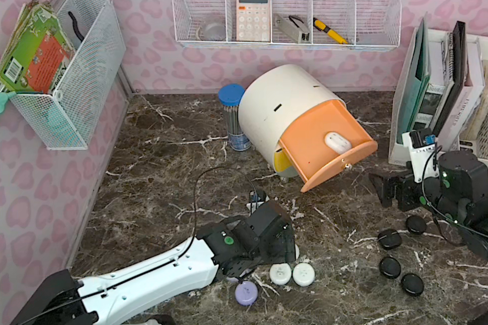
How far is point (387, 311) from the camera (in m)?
0.812
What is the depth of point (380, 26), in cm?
104.6
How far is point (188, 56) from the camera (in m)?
1.170
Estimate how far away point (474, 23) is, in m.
1.084
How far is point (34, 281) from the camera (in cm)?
82.9
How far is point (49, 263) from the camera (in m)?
0.881
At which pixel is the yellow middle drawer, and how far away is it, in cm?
(281, 161), 87.4 cm
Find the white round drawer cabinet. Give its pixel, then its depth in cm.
(272, 98), 93.1 cm
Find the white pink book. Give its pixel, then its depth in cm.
(463, 109), 92.3 cm
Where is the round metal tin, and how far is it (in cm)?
(214, 30), 97.1 cm
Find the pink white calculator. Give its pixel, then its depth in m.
(253, 21), 0.973 m
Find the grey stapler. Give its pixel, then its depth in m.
(297, 34), 0.912 m
